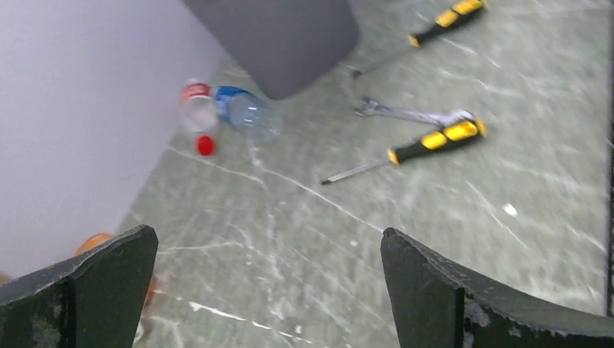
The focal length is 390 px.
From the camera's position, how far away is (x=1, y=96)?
56.2cm

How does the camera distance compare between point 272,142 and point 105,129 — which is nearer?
point 272,142

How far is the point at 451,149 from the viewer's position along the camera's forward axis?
1.453 feet

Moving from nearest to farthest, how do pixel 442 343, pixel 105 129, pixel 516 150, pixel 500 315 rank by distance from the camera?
pixel 500 315
pixel 442 343
pixel 516 150
pixel 105 129

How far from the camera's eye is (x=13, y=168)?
57.4 centimetres

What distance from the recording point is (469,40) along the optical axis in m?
0.545

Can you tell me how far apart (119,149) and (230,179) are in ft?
0.834

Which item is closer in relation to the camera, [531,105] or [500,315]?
[500,315]

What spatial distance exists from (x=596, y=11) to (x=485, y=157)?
0.743 feet

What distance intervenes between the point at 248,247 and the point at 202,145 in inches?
8.88

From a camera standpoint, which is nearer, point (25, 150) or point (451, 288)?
point (451, 288)

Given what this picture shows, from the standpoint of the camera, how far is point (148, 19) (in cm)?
76.0

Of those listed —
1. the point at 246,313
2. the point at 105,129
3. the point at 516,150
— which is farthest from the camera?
the point at 105,129

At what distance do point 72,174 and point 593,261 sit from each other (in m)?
0.714

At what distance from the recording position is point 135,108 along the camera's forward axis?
0.740 m

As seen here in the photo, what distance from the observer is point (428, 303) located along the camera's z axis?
0.102m

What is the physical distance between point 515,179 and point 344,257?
7.51 inches

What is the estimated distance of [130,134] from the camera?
731 mm

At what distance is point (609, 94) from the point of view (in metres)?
0.405

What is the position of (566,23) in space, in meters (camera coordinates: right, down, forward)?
(0.306, -0.177, 0.484)

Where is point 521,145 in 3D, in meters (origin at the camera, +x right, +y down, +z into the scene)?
(0.221, -0.029, 0.417)

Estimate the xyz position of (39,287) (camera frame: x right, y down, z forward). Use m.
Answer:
(-0.059, 0.025, 0.081)

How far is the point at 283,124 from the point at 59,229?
16.41 inches
